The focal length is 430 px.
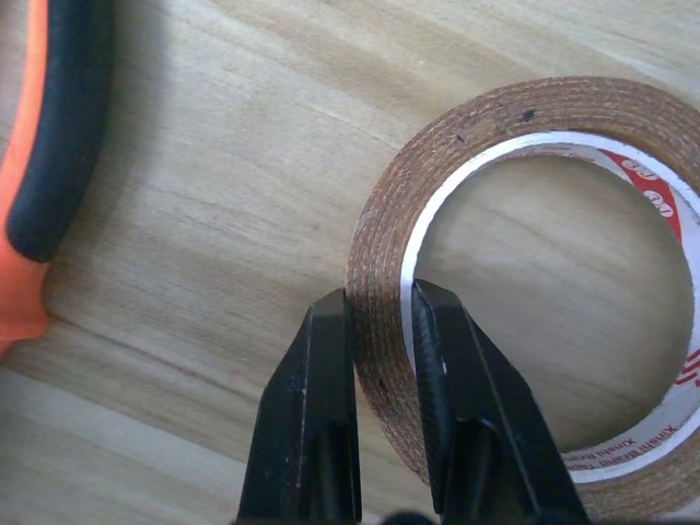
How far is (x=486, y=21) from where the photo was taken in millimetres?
108

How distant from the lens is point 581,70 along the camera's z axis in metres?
0.11

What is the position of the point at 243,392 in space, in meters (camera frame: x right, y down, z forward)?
(-0.027, 0.034, 0.114)

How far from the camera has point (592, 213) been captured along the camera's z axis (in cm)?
10.8

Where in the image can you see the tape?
[526, 272]

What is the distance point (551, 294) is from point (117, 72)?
0.403ft

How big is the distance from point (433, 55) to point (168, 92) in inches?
2.65

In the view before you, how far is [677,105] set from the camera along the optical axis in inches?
3.64

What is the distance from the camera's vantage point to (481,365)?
7.0 centimetres

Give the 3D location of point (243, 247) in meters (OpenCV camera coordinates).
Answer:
(-0.026, -0.004, 0.110)

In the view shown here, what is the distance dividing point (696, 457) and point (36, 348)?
0.16m

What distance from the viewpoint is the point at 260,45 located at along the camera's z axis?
0.10 m

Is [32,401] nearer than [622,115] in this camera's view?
No

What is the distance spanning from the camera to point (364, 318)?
9.6cm

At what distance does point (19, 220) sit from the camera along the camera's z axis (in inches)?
3.71

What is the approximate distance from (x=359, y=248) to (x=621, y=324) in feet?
0.24
